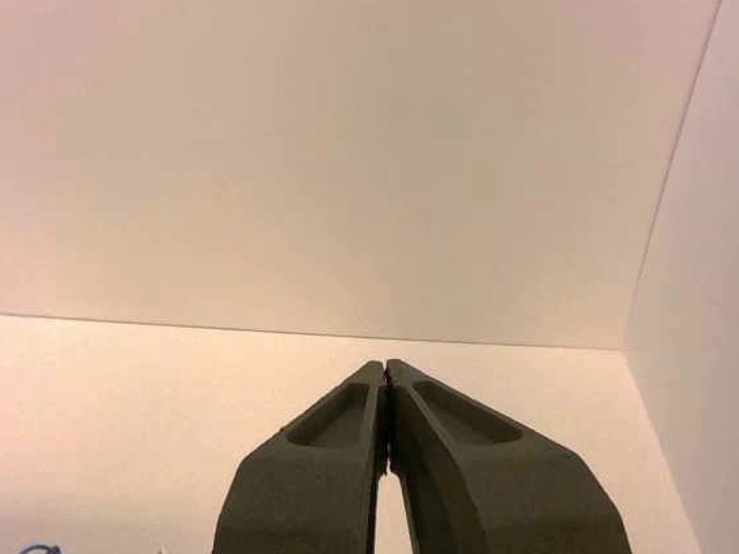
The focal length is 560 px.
Determine whether the surface at (189,540) is positioned at a distance of less than 50 inches from the camera. -> yes
Less than 70 inches between the lens and the surface at (443,343)? -> yes
How far is the surface at (536,206) from me, looking through this camera? [inches] No need to be exact. -> 26 inches
i need the depth for the surface at (151,27)
[inches] No need to be exact. -> 23 inches
